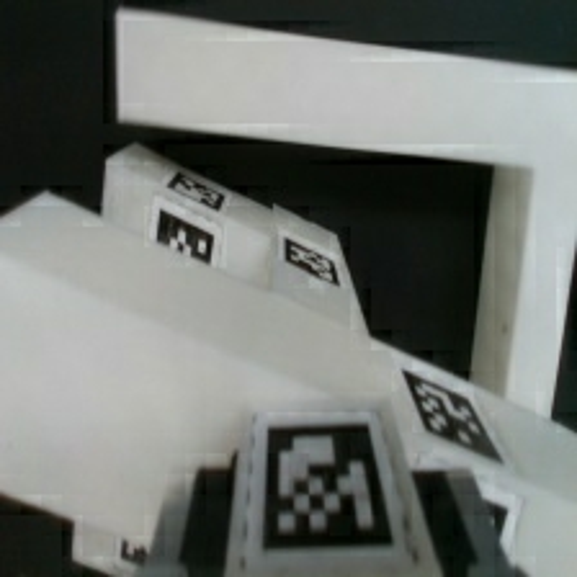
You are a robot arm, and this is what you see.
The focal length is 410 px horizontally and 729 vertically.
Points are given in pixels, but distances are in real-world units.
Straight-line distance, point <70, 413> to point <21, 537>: 14 centimetres.
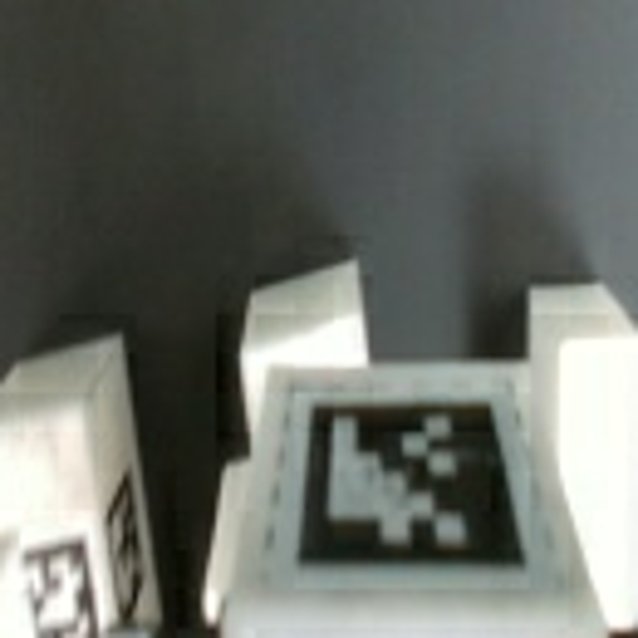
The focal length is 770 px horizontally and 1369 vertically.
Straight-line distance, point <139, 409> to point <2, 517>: 4 centimetres.
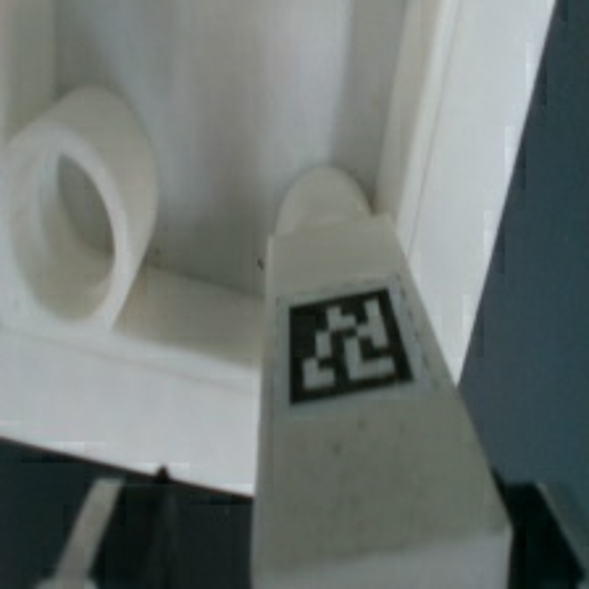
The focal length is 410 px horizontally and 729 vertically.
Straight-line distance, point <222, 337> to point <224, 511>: 6 centimetres.
